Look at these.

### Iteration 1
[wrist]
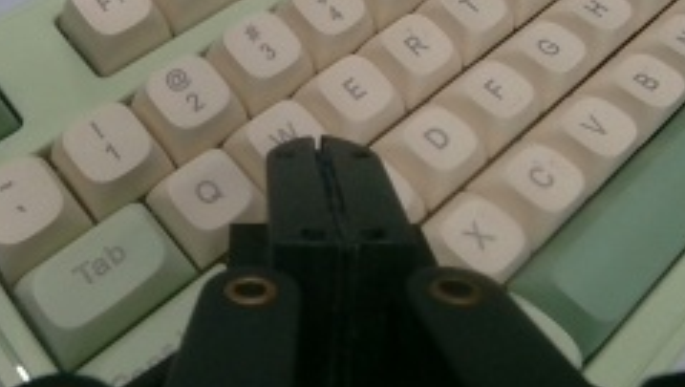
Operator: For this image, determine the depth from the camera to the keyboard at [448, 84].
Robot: 14.1 cm

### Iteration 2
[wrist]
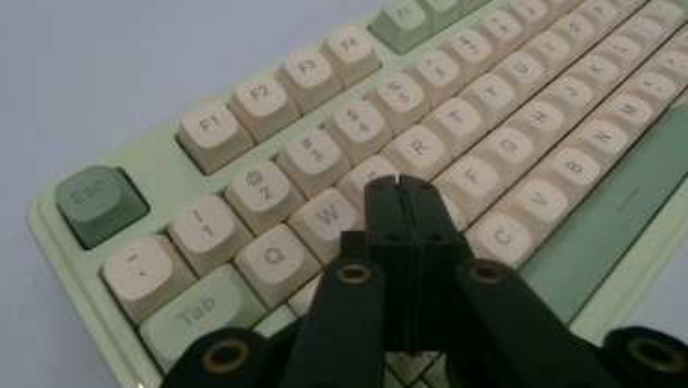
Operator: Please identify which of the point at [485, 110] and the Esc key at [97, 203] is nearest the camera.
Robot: the Esc key at [97, 203]
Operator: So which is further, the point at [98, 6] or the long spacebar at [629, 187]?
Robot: the point at [98, 6]
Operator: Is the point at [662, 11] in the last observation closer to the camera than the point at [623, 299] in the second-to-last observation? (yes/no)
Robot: no
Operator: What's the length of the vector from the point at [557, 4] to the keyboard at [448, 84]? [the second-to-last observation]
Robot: 3.9 cm
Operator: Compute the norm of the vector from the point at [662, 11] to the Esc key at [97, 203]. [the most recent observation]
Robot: 23.2 cm
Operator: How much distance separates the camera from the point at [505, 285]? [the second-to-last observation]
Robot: 12.3 cm
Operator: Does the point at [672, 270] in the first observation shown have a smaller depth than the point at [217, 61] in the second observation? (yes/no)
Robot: yes
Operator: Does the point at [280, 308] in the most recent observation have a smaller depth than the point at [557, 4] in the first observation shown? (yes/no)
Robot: yes
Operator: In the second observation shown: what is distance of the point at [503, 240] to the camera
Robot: 11.5 cm
